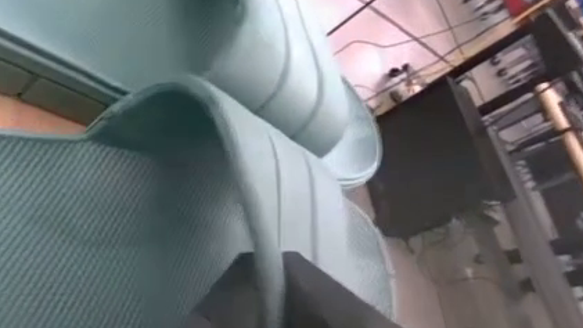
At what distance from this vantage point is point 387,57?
3.469 meters

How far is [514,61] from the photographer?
14.724ft

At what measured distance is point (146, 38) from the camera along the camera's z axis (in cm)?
16.1

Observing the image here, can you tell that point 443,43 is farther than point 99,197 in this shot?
Yes

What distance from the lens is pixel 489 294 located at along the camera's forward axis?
100.53 inches

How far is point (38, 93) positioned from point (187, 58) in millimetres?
57

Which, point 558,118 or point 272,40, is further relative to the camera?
point 558,118

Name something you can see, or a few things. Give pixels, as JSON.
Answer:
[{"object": "teal strap", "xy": [247, 201]}]

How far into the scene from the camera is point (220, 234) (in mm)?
135

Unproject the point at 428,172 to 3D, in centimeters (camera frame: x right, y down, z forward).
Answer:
(60.9, 4.2, 212.8)

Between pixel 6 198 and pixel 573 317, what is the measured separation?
7.992ft

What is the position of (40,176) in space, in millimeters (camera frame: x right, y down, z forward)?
(-69, 3, 115)

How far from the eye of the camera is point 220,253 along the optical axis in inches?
5.26

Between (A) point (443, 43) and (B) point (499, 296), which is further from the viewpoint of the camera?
(A) point (443, 43)

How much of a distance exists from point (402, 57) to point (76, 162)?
377.2 cm

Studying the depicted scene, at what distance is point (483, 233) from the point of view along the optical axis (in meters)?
2.598

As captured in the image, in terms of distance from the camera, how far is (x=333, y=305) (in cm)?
7.7

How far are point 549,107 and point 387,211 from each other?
885 mm
